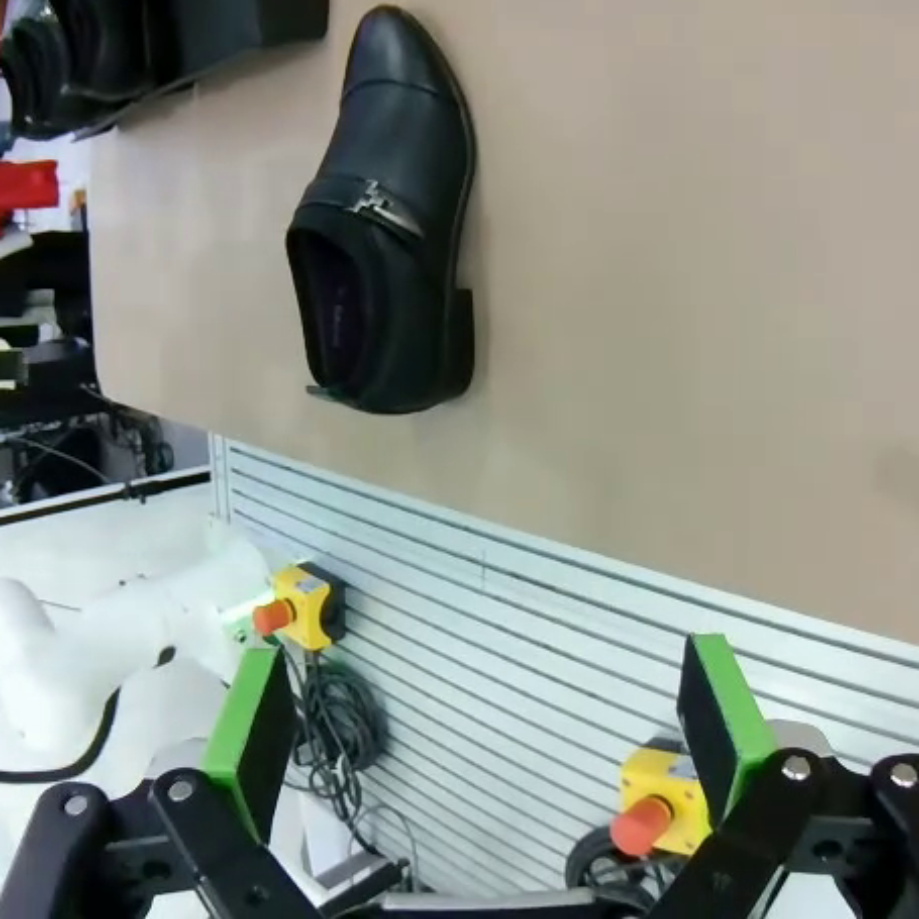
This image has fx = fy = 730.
The shoe near 374,237 is roughly ten centimetres across.
